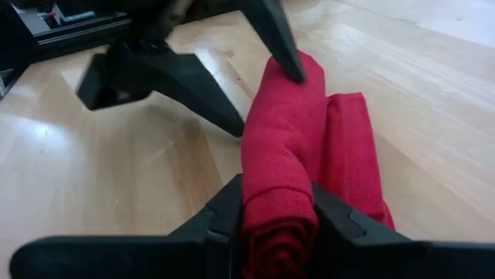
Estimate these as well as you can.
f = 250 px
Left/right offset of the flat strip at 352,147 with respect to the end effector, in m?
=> Around 0.035 meters to the right.
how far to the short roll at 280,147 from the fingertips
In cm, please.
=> My estimate: 2.6 centimeters.
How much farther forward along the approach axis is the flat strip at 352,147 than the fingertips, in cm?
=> 0.6 centimeters in the pointing direction.
